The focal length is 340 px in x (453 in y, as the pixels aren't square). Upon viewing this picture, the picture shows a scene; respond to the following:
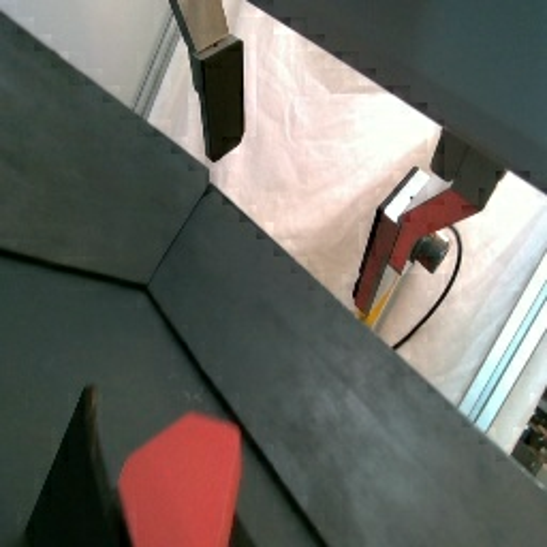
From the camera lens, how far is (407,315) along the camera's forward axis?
21.06 inches

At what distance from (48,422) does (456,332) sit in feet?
1.658

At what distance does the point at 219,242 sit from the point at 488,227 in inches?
16.27

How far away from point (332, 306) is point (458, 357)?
194mm

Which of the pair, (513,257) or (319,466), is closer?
(319,466)

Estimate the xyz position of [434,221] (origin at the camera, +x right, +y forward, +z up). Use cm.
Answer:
(4.8, 9.4, 1.2)

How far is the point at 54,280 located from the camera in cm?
38.2

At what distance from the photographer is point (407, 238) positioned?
4.02 inches

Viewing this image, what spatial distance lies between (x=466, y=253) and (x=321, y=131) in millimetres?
320

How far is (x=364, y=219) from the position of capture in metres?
0.582

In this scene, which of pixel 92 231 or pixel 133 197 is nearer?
pixel 92 231

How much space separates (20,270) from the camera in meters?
0.357

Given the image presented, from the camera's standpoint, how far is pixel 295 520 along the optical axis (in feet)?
1.090

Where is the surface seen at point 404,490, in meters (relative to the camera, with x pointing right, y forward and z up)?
(0.143, 0.344, -0.167)

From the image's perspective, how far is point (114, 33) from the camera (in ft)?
2.745

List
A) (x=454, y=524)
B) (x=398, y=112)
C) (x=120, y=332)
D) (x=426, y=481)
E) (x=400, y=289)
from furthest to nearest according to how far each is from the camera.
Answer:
(x=398, y=112), (x=400, y=289), (x=120, y=332), (x=426, y=481), (x=454, y=524)

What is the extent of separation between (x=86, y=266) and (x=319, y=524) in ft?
1.168

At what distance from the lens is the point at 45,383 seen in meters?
0.267

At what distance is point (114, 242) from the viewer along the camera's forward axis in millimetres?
462

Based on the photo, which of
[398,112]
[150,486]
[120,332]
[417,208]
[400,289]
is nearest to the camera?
[417,208]

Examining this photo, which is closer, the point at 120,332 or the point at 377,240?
the point at 377,240

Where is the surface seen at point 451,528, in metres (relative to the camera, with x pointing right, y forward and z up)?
(0.182, 0.326, -0.187)

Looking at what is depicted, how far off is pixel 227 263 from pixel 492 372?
0.382m
